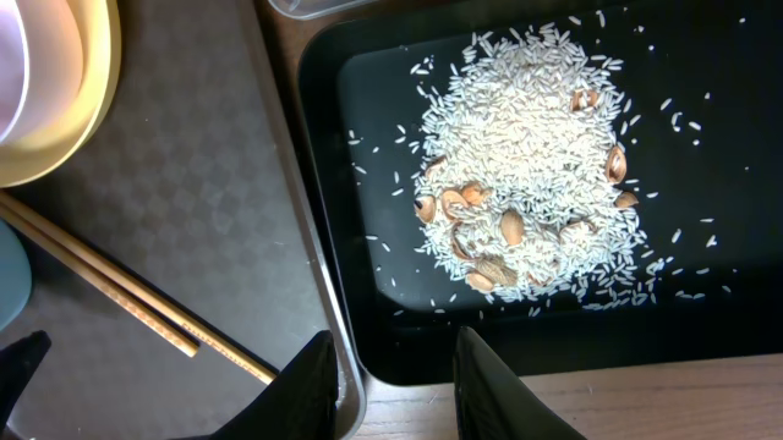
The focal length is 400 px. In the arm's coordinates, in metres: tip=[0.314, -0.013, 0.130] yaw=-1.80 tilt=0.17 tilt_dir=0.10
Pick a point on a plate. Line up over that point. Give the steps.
Plate: at (33, 154)
Going straight down, the gripper lands at: (403, 214)
Gap right in the image ≈ -0.218 m
Gap up in the image ≈ 0.034 m
Image right, in the arm's axes = (cos(yaw), sin(yaw)) = (cos(-1.80), sin(-1.80)) = (-0.227, -0.974)
Image up, in the arm's axes = (-sin(yaw), cos(yaw)) = (0.974, -0.227)
Move = gap right × image right + gap up × image up = -0.218 × (-0.227, -0.974) + 0.034 × (0.974, -0.227) = (0.083, 0.205) m
Target = tip + move = (0.314, -0.013) + (0.083, 0.205) = (0.397, 0.192) m
Distance to move = √(0.083² + 0.205²) = 0.221 m
Already lined up (within 0.02 m)? 0.221 ≥ 0.02, so no
